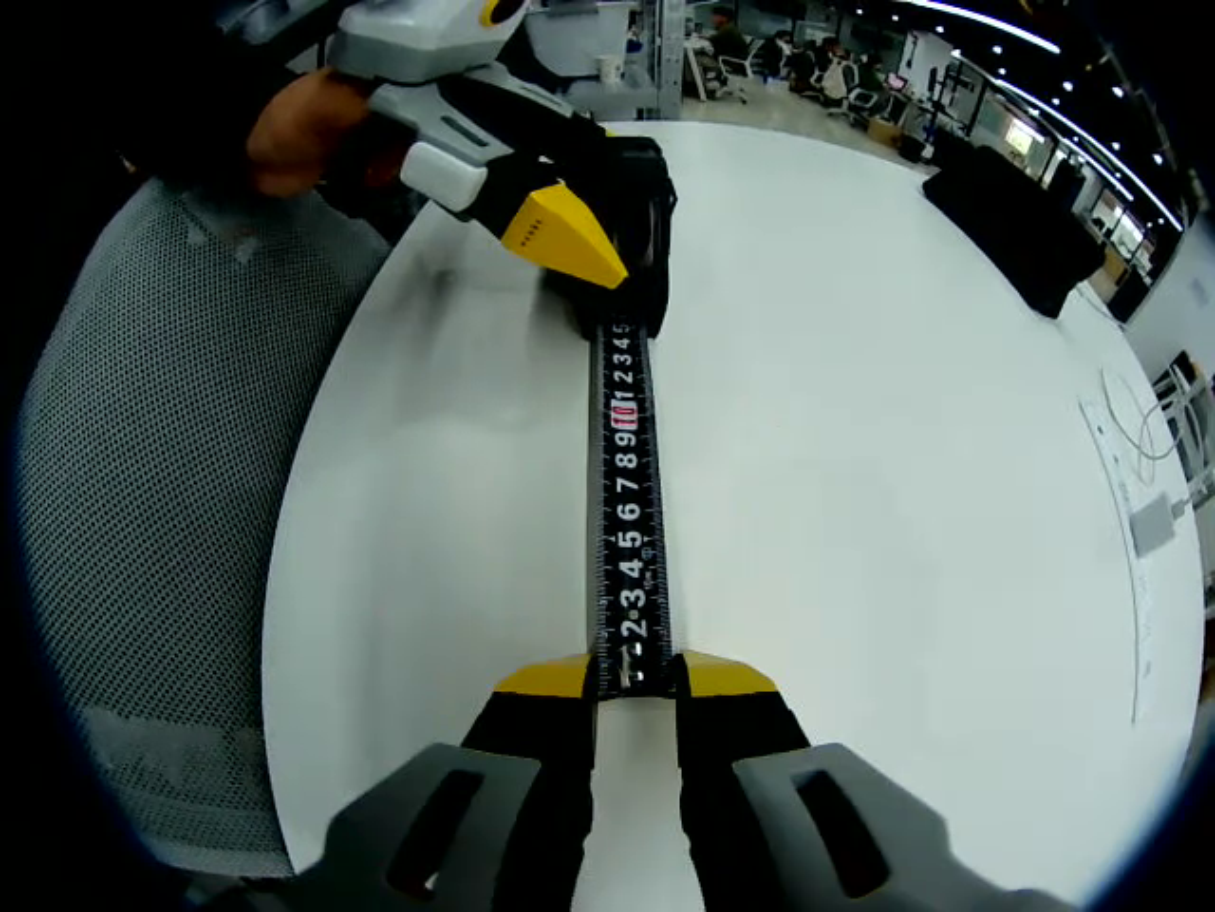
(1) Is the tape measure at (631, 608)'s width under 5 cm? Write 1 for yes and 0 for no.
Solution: 1
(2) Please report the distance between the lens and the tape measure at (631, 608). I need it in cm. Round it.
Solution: 12
